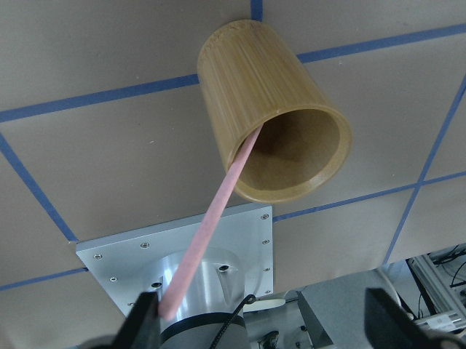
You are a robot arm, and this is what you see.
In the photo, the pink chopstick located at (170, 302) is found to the left of the gripper.
